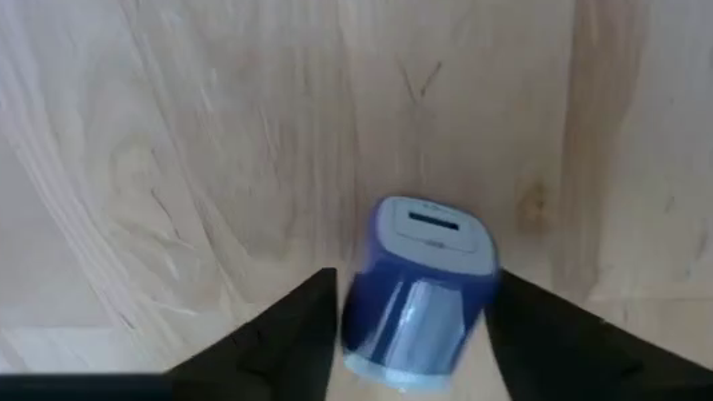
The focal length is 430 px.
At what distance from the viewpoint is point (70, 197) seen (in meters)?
0.119

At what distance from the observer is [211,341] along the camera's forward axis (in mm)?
142

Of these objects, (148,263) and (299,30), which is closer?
(299,30)

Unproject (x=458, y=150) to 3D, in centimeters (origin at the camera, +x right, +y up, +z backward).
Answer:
(2.3, 1.1, -9.6)

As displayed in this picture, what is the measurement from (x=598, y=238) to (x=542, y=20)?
0.176 ft

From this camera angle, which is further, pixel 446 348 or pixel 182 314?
pixel 182 314

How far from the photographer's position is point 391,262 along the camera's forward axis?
8.8 cm

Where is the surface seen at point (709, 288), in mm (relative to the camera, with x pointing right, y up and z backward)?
(89, -22, -105)

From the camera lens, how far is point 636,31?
0.257 feet

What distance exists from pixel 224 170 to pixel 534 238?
7.8cm

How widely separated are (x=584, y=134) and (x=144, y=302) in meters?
0.132

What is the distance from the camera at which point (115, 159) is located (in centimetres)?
11.0

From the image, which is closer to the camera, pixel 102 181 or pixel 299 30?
pixel 299 30

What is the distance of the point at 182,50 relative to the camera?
9.3 centimetres

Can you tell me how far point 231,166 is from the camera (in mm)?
106

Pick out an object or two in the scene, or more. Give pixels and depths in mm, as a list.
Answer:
- small blue block [417, 289]: 88 mm

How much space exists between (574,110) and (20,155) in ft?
0.443

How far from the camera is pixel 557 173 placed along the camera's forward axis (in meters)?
0.095
